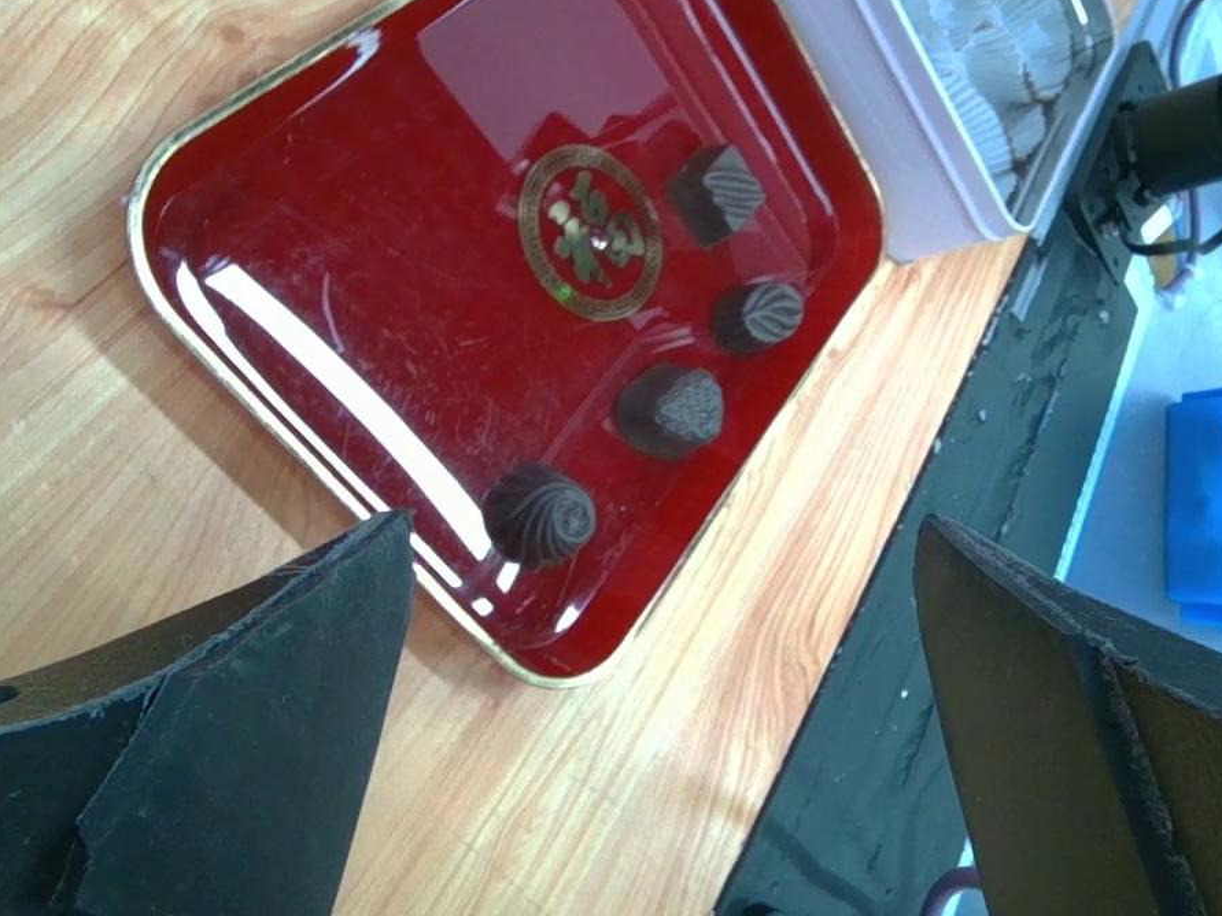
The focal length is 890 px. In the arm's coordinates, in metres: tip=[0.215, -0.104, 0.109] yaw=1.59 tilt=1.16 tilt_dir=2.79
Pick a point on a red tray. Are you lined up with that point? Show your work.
Red tray: pixel (354, 269)
Spot straight below the gripper: (400, 547)
Gap right in the image ≈ -0.018 m
Gap up in the image ≈ 0.070 m
Image right, in the arm's axes = (cos(yaw), sin(yaw)) = (cos(1.59), sin(1.59)) = (-0.019, 1.000)
Image up, in the arm's axes = (-sin(yaw), cos(yaw)) = (-1.000, -0.019)
Move = gap right × image right + gap up × image up = -0.018 × (-0.019, 1.000) + 0.070 × (-1.000, -0.019) = (-0.070, -0.019) m
Target = tip + move = (0.215, -0.104) + (-0.070, -0.019) = (0.145, -0.123) m
Distance to move = √((-0.070)² + (-0.019)²) = 0.073 m
Lined up (within 0.02 m)? 0.073 ≥ 0.02, so no
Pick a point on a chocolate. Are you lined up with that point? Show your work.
Chocolate: pixel (671, 403)
Spot straight below the gripper: (400, 547)
Gap right in the image ≈ 0.078 m
Gap up in the image ≈ 0.046 m
Image right, in the arm's axes = (cos(yaw), sin(yaw)) = (cos(1.59), sin(1.59)) = (-0.019, 1.000)
Image up, in the arm's axes = (-sin(yaw), cos(yaw)) = (-1.000, -0.019)
Move = gap right × image right + gap up × image up = 0.078 × (-0.019, 1.000) + 0.046 × (-1.000, -0.019) = (-0.047, 0.077) m
Target = tip + move = (0.215, -0.104) + (-0.047, 0.077) = (0.168, -0.027) m
Distance to move = √((-0.047)² + 0.077²) = 0.090 m
Lined up (within 0.02 m)? 0.090 ≥ 0.02, so no
